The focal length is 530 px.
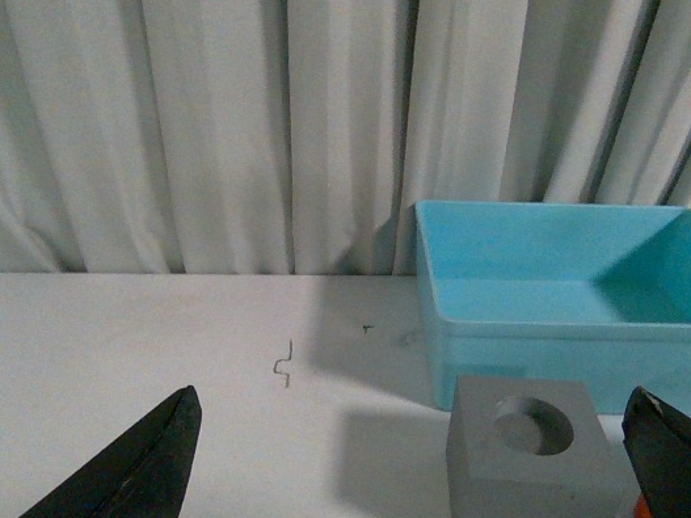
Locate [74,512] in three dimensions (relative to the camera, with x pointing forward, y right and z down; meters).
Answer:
(0.067, -0.035, 0.033)

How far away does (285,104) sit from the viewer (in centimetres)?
53.8

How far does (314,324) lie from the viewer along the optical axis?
0.56 metres

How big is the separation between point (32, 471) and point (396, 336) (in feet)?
1.11

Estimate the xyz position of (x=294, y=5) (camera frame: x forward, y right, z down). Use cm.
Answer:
(47.6, -4.5, -22.5)

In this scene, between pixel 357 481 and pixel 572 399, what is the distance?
16.6 cm

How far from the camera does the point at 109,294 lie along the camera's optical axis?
1.998 ft

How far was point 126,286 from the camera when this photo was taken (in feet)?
2.05

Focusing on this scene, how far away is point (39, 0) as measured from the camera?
475 millimetres

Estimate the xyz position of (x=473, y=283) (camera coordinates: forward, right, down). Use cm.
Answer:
(62.7, 15.5, 3.0)

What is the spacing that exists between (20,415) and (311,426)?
0.830 feet

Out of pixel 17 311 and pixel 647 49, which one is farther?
pixel 17 311

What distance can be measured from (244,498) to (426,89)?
0.40 metres

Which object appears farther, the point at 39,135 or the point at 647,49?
the point at 39,135

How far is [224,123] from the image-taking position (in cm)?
54.0

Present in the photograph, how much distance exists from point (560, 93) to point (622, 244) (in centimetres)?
19.4

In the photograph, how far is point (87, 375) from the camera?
1.606 ft

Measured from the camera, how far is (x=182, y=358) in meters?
0.51

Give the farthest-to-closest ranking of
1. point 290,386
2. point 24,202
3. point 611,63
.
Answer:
point 24,202
point 611,63
point 290,386

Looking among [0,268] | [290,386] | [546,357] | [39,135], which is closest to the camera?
[546,357]

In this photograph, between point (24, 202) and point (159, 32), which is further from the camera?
point (24, 202)

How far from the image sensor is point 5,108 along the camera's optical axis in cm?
54.6
